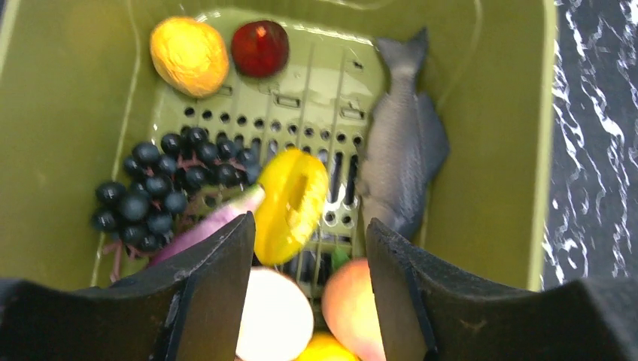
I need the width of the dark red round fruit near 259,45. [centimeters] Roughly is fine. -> 5 centimeters.
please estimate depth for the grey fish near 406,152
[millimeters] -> 273 millimeters.
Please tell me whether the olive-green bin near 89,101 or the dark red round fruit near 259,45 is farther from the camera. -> The dark red round fruit.
